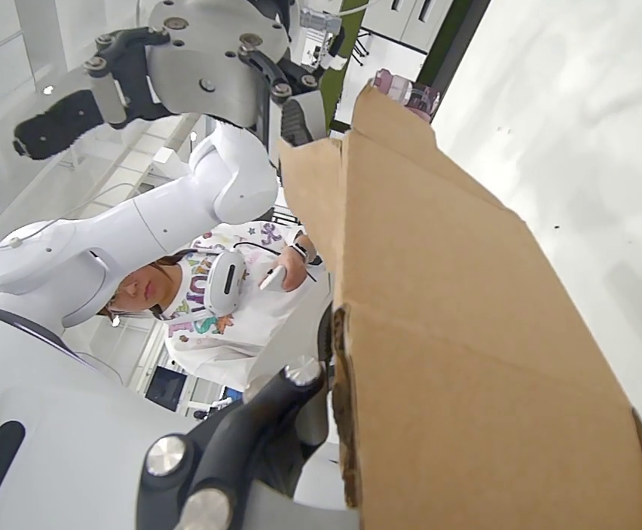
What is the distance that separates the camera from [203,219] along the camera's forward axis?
1.651 feet

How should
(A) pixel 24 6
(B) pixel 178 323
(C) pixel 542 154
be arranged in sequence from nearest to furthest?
(C) pixel 542 154 → (B) pixel 178 323 → (A) pixel 24 6

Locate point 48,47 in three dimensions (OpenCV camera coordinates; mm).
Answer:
(-3187, -2531, 4298)

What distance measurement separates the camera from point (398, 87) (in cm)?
100.3

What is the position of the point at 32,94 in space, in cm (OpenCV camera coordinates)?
(-339.6, -200.4, 437.8)

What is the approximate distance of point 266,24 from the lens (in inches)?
7.67

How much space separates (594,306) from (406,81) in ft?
3.24

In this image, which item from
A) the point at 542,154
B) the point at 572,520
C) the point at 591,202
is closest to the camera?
the point at 572,520

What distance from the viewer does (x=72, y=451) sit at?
35.9 centimetres

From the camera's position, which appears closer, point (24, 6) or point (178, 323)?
point (178, 323)

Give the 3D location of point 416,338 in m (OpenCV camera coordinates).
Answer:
(0.018, 0.014, 0.066)

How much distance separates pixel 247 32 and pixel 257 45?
1.0 cm

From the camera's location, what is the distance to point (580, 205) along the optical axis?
22.7cm

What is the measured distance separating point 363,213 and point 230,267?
82.7 centimetres

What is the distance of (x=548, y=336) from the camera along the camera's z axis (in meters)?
0.08

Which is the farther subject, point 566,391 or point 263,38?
point 263,38

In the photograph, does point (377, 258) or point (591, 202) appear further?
point (591, 202)

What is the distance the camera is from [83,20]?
14.974 ft

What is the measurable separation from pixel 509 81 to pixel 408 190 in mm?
338

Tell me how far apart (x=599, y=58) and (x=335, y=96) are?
2.524ft

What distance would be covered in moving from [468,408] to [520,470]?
14 millimetres

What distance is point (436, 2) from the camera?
4.314 ft

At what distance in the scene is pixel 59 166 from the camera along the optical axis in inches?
201.78
